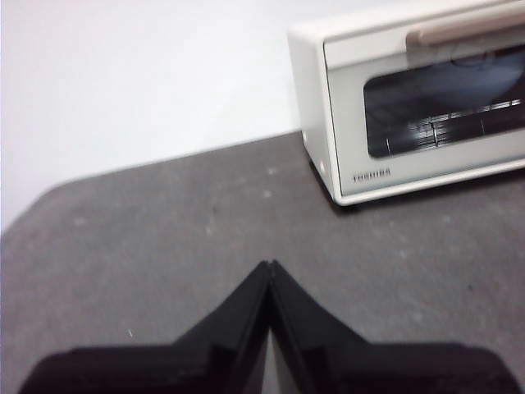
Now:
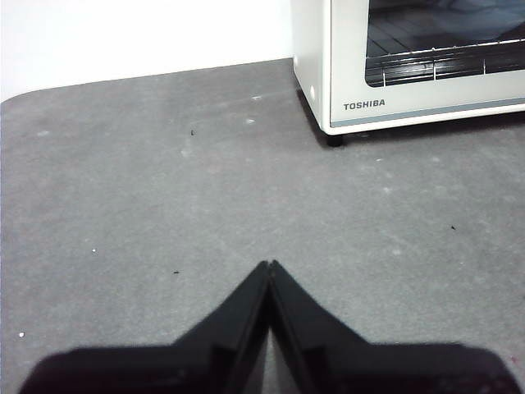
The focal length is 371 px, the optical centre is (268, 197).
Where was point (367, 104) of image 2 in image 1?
[374, 174]
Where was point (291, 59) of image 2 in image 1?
[300, 132]
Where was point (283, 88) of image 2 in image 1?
[295, 160]
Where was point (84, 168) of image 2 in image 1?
[118, 252]
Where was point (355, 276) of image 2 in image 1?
hidden
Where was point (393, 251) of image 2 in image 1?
[414, 316]
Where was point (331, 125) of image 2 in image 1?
[343, 195]
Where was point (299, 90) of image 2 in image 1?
[310, 162]
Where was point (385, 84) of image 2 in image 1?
[388, 153]
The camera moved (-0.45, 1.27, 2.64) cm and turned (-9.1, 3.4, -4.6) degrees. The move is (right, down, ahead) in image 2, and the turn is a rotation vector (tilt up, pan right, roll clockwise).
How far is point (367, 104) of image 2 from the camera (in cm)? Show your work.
Same point in image 1: (374, 174)
Lens distortion: small
With the camera's turn undone = (374, 174) rotated by (9.1, -3.4, 4.6) degrees = (356, 122)
Parallax in y = 122 - 104 = 18 px
Pixels from centre = 122 - 197 = -75 px
Depth = (focal length * move down - pixels from centre * move ahead) / parallax = (371 * 1.27 - (-75) * 2.64) / 18 = (471.17 - (-198)) / 18 = 669.17 / 18 = 37.2 cm
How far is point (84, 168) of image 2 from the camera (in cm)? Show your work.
Same point in image 1: (118, 252)
Lens distortion: small
With the camera's turn undone = (118, 252) rotated by (9.1, -3.4, 4.6) degrees = (91, 180)
Parallax in y = 180 - 168 = 12 px
Pixels from centre = 180 - 197 = -17 px
Depth = (focal length * move down - pixels from centre * move ahead) / parallax = (371 * 1.27 - (-17) * 2.64) / 12 = (471.17 - (-44.88)) / 12 = 516.05 / 12 = 43.0 cm
